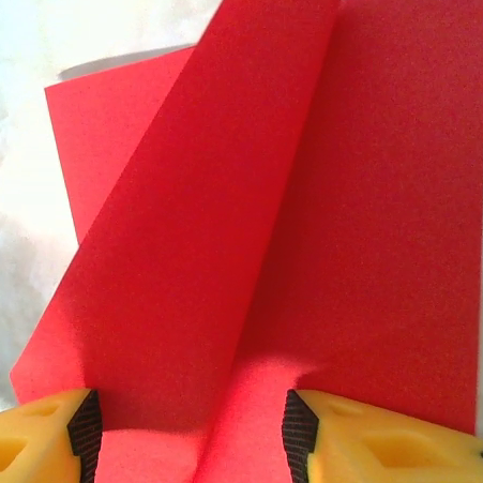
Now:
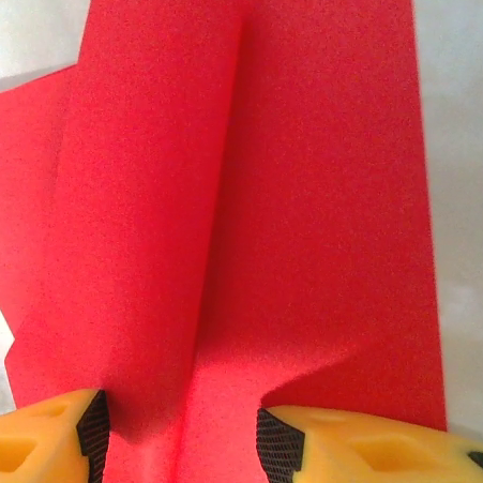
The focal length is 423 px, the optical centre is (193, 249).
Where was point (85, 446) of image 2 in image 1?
on the gripper
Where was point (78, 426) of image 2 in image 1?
on the gripper
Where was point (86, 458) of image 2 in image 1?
on the gripper
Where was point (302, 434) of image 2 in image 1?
on the gripper
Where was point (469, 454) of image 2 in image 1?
on the gripper
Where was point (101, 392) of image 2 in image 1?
on the gripper
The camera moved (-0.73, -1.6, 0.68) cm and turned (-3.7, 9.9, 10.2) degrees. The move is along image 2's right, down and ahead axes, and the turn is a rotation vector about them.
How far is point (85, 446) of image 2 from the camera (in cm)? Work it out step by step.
Same point in image 1: it moves with the camera, so can't triangulate
Depth: about 7.9 cm
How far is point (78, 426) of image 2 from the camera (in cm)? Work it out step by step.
Same point in image 1: it moves with the camera, so can't triangulate
Depth: about 7.5 cm
